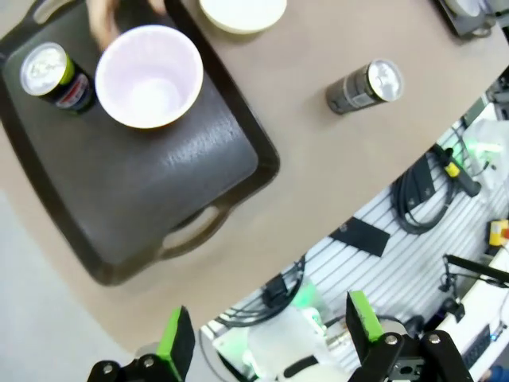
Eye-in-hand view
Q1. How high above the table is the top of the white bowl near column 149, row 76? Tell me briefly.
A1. It reaches 11.3 cm.

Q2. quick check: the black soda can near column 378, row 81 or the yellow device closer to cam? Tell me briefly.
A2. That's the black soda can.

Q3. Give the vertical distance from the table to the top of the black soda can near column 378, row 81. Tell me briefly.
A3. It reaches 11.4 cm.

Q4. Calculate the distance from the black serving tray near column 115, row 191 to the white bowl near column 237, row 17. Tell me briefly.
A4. Roughly 26.2 cm in a straight line.

